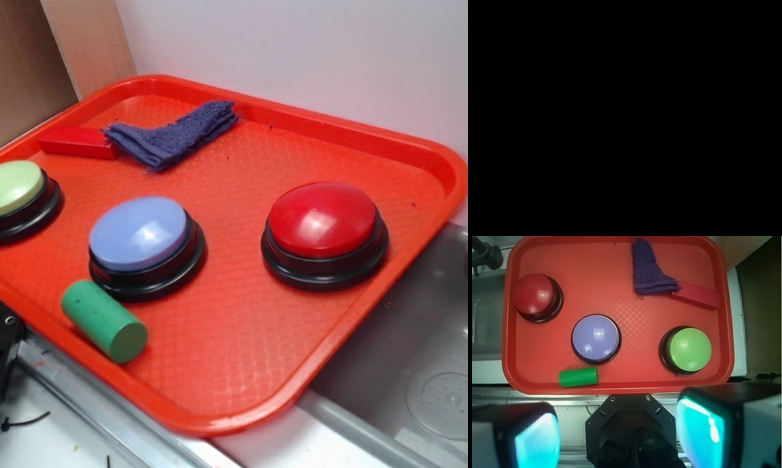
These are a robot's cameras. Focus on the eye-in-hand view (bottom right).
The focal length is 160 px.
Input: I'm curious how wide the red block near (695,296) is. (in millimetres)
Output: About 34 mm, judging by the image.
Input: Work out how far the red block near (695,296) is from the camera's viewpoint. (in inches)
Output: Maybe 11.0 in.
